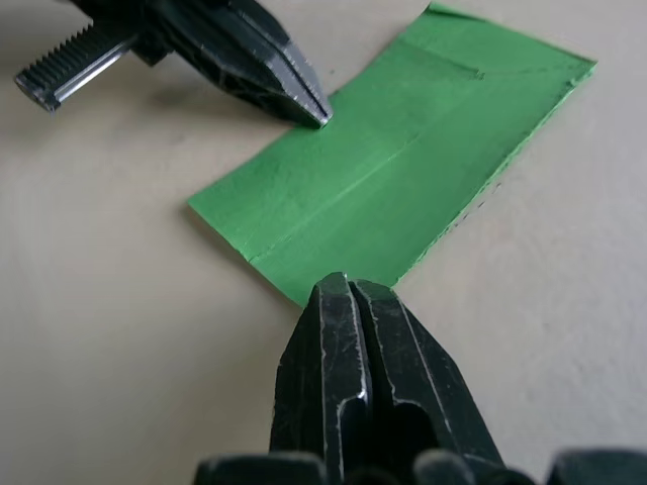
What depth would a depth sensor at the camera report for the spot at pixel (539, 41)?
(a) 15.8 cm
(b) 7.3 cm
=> a
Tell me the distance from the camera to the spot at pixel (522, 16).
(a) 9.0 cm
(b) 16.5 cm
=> b
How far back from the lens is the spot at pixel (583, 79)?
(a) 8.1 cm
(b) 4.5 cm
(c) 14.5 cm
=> c
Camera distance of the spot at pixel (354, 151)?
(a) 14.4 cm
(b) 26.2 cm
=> a
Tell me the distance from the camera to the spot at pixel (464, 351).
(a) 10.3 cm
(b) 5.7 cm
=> a
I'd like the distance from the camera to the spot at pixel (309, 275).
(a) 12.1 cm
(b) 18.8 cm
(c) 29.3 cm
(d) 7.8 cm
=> a
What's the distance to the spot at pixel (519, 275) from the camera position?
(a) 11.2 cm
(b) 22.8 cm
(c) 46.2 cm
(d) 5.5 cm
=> a
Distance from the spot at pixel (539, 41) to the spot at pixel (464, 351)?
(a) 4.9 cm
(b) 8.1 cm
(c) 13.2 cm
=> c
